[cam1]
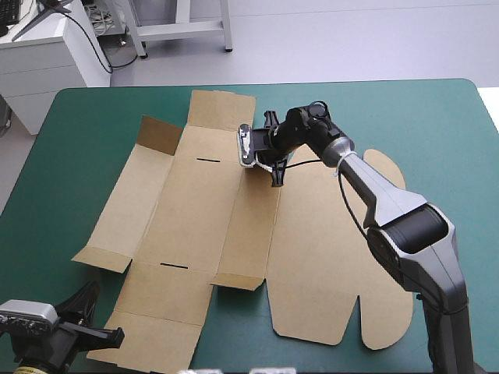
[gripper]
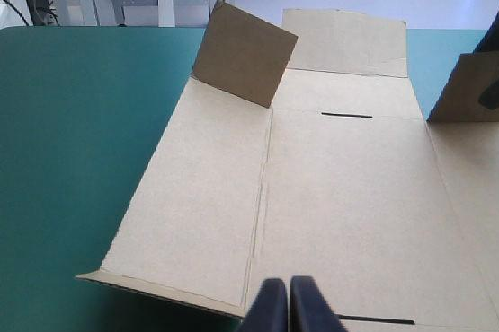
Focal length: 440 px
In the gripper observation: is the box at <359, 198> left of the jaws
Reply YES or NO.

NO

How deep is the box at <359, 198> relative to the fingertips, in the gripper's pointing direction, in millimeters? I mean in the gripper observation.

Approx. 281 mm

